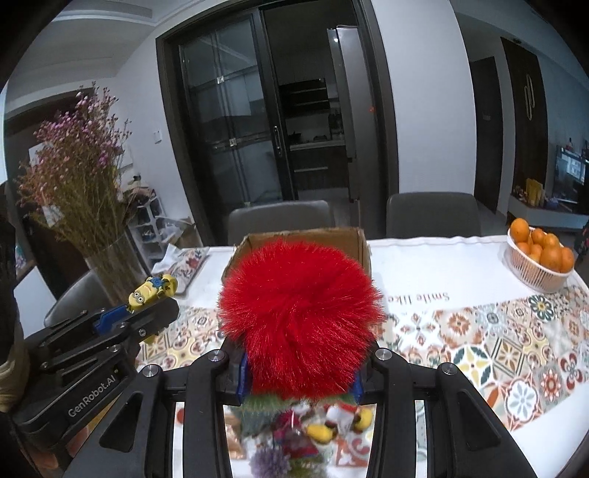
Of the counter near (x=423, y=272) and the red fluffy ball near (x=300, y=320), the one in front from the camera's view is the red fluffy ball.
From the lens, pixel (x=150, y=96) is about one hundred eighteen centimetres away.
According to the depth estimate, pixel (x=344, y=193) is three hundred fourteen centimetres from the camera.
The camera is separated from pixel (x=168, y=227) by one hundred sixty-three centimetres.
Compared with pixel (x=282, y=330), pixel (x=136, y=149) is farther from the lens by one hundred thirty-six centimetres.
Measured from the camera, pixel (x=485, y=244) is fifty-four centimetres away.
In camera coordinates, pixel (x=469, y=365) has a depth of twenty-seven centimetres.
